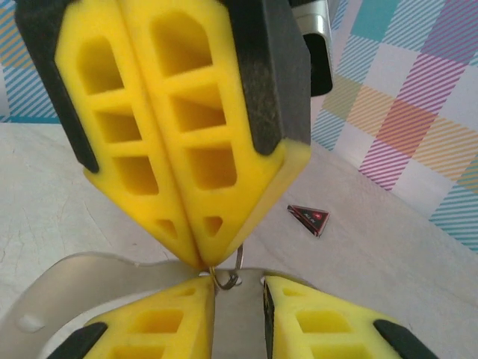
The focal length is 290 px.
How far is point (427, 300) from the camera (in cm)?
35.3
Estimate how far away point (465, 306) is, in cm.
35.9
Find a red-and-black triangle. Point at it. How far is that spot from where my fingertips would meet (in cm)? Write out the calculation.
Where the fingertips would meet: pixel (240, 291), depth ≈ 9.3 cm
Red-and-black triangle: pixel (308, 218), depth ≈ 43.0 cm
Forward = object depth − fingertip depth = 43.0 − 9.3 = 33.7 cm
Right of the fingertips ≈ 10.6 cm
Down from the fingertips ≈ 2.1 cm
Straight-line distance = √(forward² + right² + down²) = √(33.7² + 10.6² + 2.1²) = 35.4 cm
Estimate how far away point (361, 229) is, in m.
0.452
